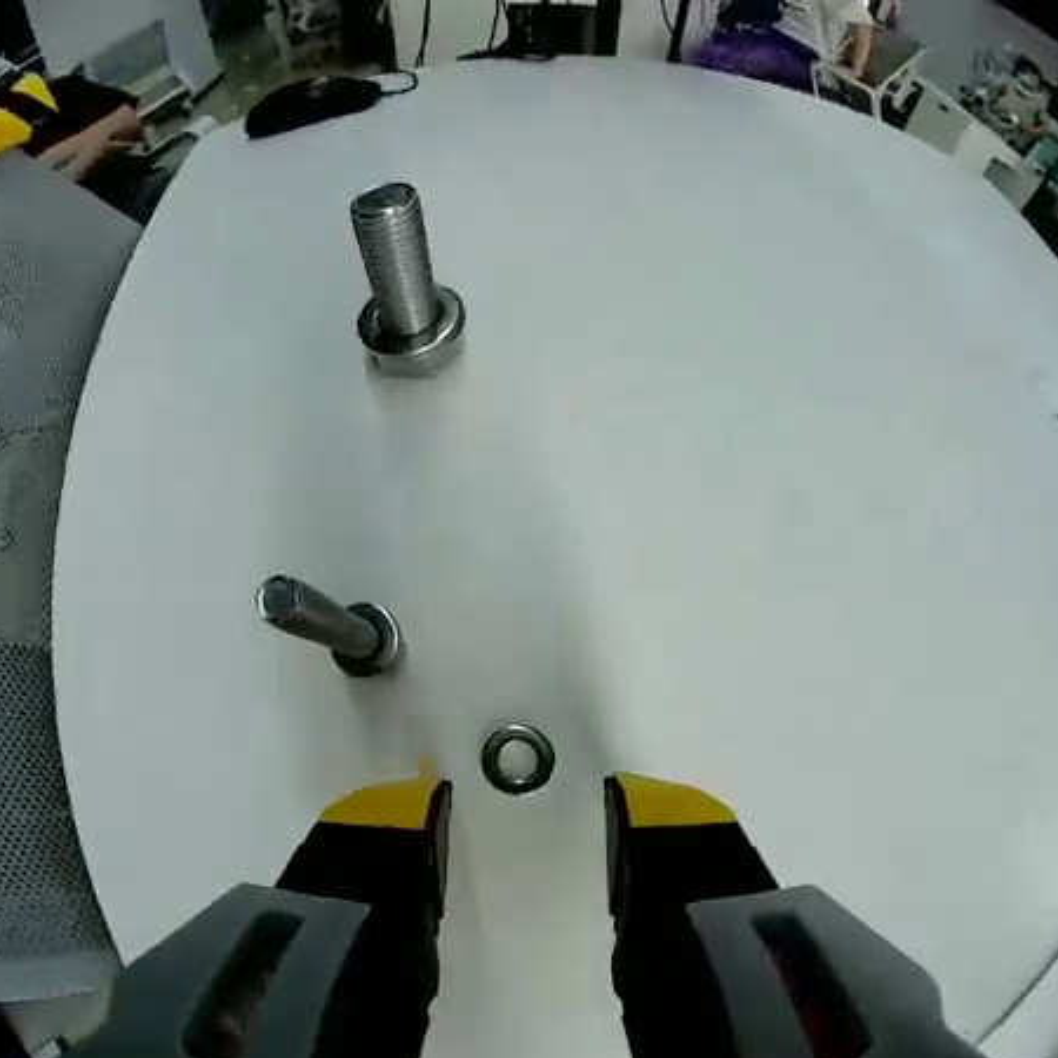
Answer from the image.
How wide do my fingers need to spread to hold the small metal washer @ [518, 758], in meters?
0.020 meters.
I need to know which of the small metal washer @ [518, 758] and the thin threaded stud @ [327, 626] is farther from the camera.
The small metal washer.
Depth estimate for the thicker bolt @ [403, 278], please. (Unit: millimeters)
125 millimeters.
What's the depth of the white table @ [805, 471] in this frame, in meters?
0.153 meters.
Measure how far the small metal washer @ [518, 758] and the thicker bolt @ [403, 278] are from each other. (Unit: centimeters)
14.0 centimeters.
